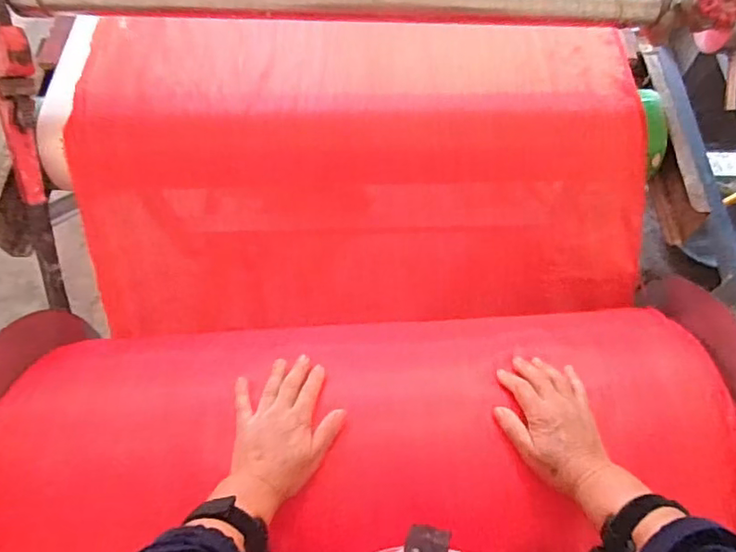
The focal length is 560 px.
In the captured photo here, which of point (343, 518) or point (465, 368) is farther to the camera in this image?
point (465, 368)

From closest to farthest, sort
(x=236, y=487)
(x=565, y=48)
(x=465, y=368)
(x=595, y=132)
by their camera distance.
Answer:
(x=236, y=487)
(x=465, y=368)
(x=595, y=132)
(x=565, y=48)

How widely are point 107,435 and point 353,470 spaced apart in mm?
267

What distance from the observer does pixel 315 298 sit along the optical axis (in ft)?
2.92

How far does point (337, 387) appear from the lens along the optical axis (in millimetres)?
649

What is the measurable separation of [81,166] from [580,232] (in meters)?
0.74

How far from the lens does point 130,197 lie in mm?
845

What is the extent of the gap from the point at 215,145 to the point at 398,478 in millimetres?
524

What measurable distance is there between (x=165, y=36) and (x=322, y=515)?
734 millimetres

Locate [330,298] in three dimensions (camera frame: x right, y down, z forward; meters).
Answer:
(-0.057, 0.035, 0.895)

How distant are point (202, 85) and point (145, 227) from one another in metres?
0.23

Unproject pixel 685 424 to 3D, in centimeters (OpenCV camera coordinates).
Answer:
(34.5, 16.1, 59.4)

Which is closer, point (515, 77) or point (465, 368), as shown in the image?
point (465, 368)

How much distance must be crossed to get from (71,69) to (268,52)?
0.30m

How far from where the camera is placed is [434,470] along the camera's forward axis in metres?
0.61

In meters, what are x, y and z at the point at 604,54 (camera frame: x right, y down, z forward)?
(0.380, -0.356, 0.850)

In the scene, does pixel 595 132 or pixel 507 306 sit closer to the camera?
pixel 595 132

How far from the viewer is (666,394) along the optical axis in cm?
61.4

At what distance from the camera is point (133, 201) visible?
84.8cm

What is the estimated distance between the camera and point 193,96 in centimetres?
81.4

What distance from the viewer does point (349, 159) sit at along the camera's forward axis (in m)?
0.83

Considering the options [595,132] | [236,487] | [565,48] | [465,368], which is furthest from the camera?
[565,48]

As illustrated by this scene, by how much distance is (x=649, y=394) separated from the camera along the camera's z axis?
2.018ft
